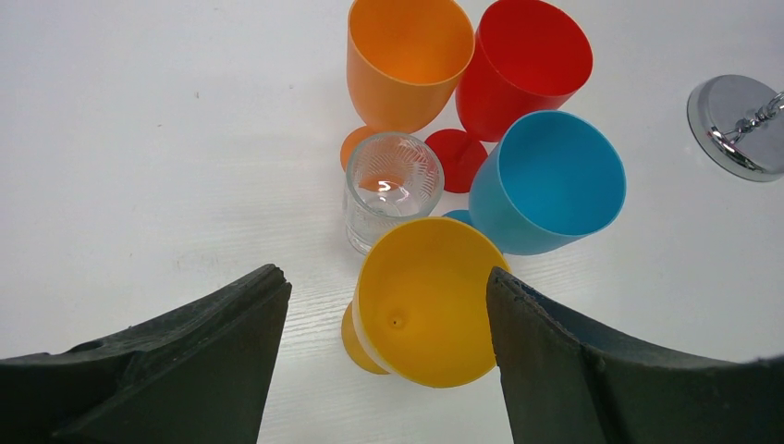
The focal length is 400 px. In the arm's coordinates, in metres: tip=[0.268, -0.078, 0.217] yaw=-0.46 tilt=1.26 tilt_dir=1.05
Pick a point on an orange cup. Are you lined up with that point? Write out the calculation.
Orange cup: at (410, 34)
Where the gripper would land, going straight down: (352, 331)
Gap right in the picture ≈ 0.026 m
Gap up in the picture ≈ 0.200 m
Picture right, in the arm's axes = (cos(yaw), sin(yaw)) = (cos(-0.46), sin(-0.46)) = (0.896, -0.444)
Picture up, in the arm's axes = (-sin(yaw), cos(yaw)) = (0.444, 0.896)
Move = gap right × picture right + gap up × picture up = 0.026 × (0.896, -0.444) + 0.200 × (0.444, 0.896) = (0.112, 0.168) m
New position = tip + move = (0.268, -0.078) + (0.112, 0.168) = (0.380, 0.090) m
Distance to move = √(0.112² + 0.168²) = 0.202 m
Lined up (within 0.02 m)? 0.202 ≥ 0.02, so no
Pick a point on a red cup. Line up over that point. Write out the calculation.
Red cup: at (529, 68)
Where the gripper would land, going straight down: (352, 331)
Gap right in the picture ≈ 0.119 m
Gap up in the picture ≈ 0.184 m
Picture right, in the arm's axes = (cos(yaw), sin(yaw)) = (cos(-0.46), sin(-0.46)) = (0.896, -0.444)
Picture up, in the arm's axes = (-sin(yaw), cos(yaw)) = (0.444, 0.896)
Move = gap right × picture right + gap up × picture up = 0.119 × (0.896, -0.444) + 0.184 × (0.444, 0.896) = (0.188, 0.112) m
New position = tip + move = (0.268, -0.078) + (0.188, 0.112) = (0.456, 0.034) m
Distance to move = √(0.188² + 0.112²) = 0.219 m
Already lined up (within 0.02 m)? 0.219 ≥ 0.02, so no
